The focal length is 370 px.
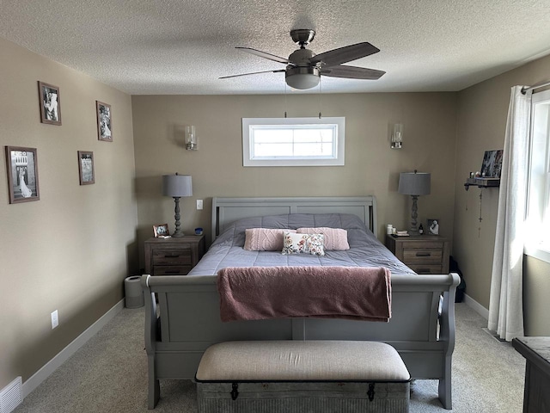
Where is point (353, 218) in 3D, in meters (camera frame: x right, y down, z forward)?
(0.94, 0.14, 4.41)

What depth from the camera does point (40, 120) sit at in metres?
2.79

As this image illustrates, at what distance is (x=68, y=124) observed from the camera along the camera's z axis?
319cm

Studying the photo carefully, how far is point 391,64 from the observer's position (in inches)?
128

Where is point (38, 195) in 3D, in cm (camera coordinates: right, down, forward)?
(-176, -8, 275)

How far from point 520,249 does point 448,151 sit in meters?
1.75

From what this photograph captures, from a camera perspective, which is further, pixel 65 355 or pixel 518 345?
pixel 65 355

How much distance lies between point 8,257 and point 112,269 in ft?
5.24

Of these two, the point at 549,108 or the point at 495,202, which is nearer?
the point at 549,108

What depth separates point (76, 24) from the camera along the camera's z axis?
2232mm

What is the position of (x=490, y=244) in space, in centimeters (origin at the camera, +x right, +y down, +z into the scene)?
(220, 39, 378)

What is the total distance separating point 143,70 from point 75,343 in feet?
8.15

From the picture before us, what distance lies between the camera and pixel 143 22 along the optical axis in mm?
2221

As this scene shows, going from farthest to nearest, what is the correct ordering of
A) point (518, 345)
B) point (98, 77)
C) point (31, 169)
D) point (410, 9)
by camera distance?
point (98, 77) → point (31, 169) → point (410, 9) → point (518, 345)

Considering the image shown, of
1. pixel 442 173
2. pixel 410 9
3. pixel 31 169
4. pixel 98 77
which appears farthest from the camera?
pixel 442 173

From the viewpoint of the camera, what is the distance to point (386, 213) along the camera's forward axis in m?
4.64

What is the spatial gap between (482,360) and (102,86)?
171 inches

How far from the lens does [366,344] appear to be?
7.28 feet

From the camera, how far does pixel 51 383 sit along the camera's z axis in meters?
2.74

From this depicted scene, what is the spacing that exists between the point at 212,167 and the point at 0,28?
2.62 meters

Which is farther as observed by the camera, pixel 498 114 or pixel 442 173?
pixel 442 173

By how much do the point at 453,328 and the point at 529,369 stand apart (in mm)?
1139

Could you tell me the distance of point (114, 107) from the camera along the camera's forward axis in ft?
13.6
